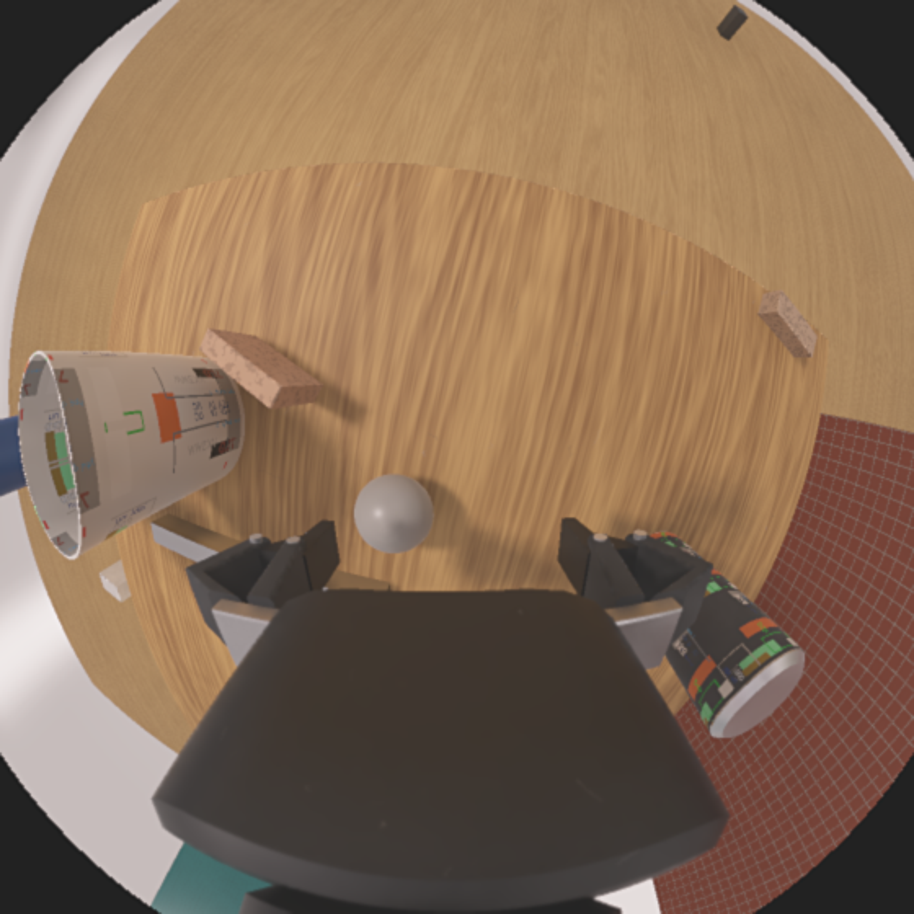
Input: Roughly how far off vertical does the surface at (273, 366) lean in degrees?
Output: 0 deg
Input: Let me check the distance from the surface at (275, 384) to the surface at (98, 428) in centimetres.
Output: 8.6 centimetres
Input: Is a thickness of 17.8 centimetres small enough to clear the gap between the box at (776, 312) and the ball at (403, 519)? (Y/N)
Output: Y
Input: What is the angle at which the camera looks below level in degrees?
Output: 77 deg
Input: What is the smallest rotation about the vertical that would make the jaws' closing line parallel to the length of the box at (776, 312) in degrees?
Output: 28 deg
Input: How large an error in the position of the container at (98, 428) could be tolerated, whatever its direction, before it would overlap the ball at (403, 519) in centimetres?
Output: 9.4 centimetres
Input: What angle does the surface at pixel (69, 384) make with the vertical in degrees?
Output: 1 deg
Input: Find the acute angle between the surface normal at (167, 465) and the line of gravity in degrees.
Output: 88 deg
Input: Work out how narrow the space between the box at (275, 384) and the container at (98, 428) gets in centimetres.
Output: 1.9 centimetres
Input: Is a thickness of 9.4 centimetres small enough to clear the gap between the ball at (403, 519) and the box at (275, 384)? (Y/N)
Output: N
